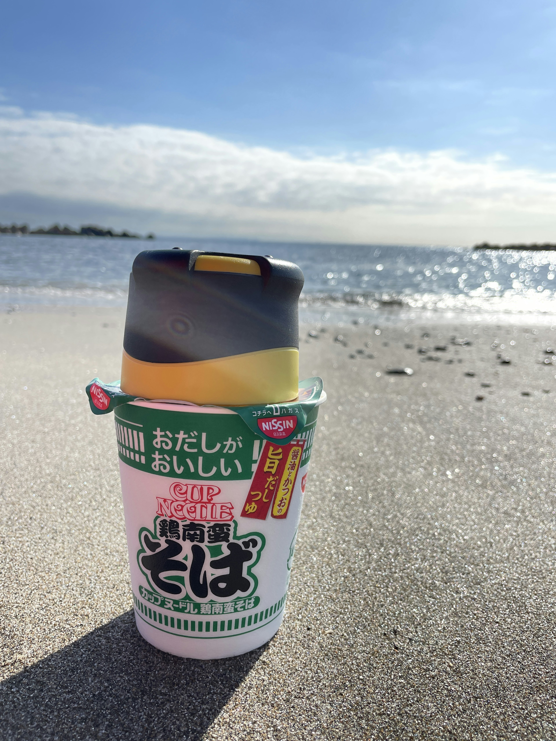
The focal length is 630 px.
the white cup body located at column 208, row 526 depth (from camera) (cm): 26.0
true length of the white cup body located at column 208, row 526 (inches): 4.2
